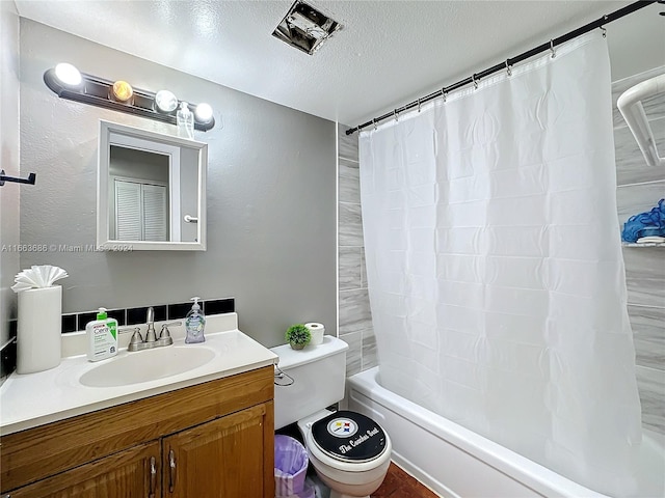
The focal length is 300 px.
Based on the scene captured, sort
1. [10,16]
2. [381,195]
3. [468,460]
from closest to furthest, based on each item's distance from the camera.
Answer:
[10,16], [468,460], [381,195]

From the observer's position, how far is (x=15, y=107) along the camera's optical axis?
107 centimetres

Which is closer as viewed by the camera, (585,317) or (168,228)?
(585,317)

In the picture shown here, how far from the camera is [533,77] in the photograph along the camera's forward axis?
123 cm

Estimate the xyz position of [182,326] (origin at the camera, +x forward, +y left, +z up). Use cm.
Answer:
(140, 71, -36)

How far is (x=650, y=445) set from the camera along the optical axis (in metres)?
1.39

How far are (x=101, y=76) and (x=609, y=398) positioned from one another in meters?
2.39

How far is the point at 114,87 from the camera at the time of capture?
1.24 meters

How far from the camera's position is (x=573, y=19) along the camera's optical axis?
3.69 feet

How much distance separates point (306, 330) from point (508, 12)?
1.65m

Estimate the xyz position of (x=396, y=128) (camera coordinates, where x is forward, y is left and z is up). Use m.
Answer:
(1.79, -0.38, 0.73)

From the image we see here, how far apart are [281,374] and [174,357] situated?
486 mm

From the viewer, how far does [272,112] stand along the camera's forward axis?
173 cm

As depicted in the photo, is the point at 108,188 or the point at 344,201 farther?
the point at 344,201

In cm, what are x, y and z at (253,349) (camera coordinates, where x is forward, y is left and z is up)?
(126, 34, -42)

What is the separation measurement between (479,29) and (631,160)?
102 centimetres

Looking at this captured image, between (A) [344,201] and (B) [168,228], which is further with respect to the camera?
(A) [344,201]

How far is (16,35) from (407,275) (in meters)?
1.96

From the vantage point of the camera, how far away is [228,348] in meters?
1.28

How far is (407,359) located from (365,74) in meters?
1.58

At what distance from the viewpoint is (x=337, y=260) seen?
202 cm

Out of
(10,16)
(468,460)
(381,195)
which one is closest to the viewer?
(10,16)

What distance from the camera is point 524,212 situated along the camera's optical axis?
4.17 ft
